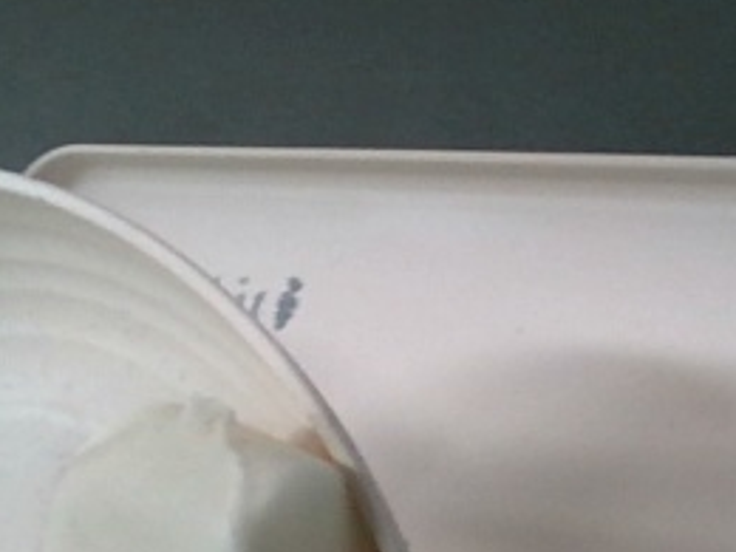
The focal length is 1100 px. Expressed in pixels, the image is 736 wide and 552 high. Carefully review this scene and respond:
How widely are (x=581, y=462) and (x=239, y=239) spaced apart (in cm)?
13.0

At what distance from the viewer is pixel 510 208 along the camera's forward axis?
30.5 centimetres

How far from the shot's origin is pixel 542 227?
29.9cm

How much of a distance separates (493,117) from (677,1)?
0.188 ft

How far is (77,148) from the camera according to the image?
385 mm

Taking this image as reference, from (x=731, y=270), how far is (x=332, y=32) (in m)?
0.14

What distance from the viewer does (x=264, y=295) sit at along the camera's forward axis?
0.34 m

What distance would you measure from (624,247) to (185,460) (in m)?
0.17

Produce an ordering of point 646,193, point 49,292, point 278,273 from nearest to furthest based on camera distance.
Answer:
point 49,292 → point 646,193 → point 278,273

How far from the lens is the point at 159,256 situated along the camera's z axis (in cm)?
15.4

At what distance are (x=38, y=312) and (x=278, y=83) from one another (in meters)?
0.17

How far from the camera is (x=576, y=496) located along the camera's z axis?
28.7 cm

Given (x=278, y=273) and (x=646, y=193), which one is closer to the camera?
(x=646, y=193)

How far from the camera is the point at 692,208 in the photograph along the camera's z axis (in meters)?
0.28

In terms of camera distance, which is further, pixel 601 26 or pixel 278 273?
pixel 278 273

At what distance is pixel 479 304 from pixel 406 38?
0.263 ft

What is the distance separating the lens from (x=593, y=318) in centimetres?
28.9

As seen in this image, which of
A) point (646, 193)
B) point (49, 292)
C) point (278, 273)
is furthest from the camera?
point (278, 273)

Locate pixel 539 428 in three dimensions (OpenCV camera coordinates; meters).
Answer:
(0.047, 0.042, 0.294)

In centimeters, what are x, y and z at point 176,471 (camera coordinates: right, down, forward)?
(-2.6, 2.7, 15.3)

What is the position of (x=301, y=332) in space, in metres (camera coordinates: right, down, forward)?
(-0.019, 0.018, 0.335)

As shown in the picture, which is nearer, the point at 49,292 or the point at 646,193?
the point at 49,292

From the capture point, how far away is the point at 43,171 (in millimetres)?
396
